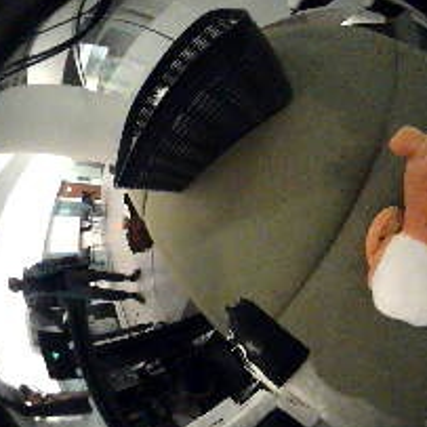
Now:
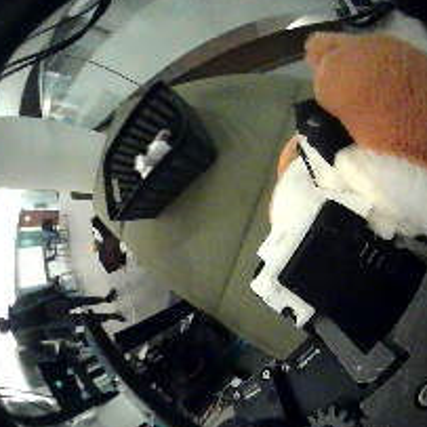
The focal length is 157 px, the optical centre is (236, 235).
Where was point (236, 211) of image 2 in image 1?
[323, 187]
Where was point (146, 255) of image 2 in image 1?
[162, 241]
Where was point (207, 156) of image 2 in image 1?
[274, 88]
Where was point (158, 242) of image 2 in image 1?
[181, 227]
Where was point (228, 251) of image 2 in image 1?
[294, 259]
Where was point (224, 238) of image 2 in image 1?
[290, 235]
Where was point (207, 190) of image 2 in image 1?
[268, 147]
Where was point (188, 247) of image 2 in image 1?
[222, 240]
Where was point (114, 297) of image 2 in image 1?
[138, 277]
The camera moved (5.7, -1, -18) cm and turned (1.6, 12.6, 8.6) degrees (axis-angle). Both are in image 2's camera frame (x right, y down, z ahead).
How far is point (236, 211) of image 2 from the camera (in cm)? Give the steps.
Same point in image 1: (323, 187)
Lens distortion: too large to triangulate
Estimated depth ≈ 37.9 cm
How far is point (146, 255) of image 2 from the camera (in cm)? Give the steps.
Same point in image 1: (162, 241)
Lens distortion: too large to triangulate
Estimated depth ≈ 55.9 cm
